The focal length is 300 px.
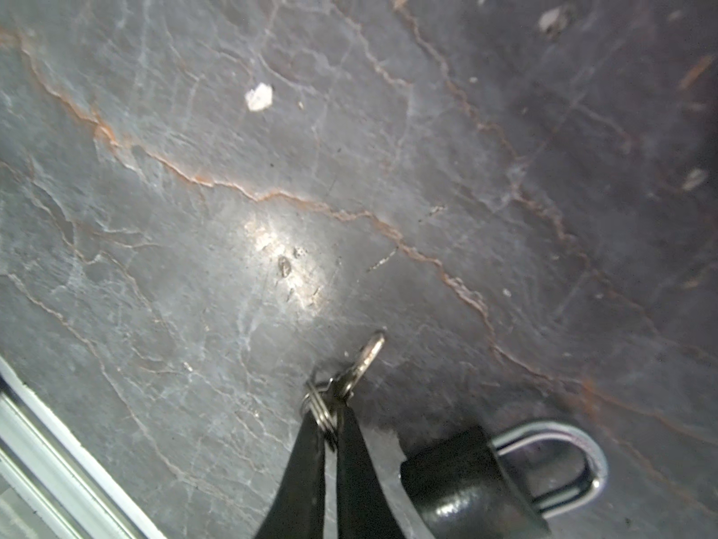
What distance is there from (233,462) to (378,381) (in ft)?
0.22

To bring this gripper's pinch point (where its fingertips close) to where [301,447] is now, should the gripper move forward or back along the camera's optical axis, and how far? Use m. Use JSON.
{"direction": "back", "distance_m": 0.020}

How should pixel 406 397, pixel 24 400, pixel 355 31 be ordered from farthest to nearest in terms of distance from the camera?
pixel 24 400 → pixel 406 397 → pixel 355 31

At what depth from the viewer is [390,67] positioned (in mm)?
76

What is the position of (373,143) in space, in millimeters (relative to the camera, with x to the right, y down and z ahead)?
(3, -32, 81)

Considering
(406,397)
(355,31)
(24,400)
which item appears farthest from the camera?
(24,400)

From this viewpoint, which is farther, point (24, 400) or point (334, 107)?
point (24, 400)

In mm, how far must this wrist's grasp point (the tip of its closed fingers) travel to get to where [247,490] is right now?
51

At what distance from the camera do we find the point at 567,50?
72 mm

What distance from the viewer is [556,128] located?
76mm

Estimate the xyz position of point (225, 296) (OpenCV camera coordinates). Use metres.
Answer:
(-0.045, 0.008, 0.097)

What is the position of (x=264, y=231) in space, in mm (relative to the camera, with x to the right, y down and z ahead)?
(-29, -11, 90)

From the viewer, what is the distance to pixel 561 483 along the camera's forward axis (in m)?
0.10

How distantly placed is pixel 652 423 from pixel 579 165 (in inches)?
2.70

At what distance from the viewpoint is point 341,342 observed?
9.6 cm

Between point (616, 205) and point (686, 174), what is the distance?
1.4 centimetres

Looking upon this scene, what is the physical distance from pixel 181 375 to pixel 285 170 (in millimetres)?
80

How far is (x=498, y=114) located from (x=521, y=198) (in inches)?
0.80

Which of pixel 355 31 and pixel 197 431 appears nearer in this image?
pixel 355 31

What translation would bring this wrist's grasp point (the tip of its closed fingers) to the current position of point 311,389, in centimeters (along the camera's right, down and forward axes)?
(-0.6, -1.0, 0.3)

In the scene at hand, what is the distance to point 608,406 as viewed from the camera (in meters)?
0.09

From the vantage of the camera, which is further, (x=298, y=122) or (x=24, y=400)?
(x=24, y=400)

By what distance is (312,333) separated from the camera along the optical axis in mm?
96

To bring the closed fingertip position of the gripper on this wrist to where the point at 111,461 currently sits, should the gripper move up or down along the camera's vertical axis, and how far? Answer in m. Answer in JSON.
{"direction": "down", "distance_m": 0.030}

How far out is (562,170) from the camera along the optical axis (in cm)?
7.8

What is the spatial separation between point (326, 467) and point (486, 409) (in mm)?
57

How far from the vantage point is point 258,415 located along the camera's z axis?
0.11m
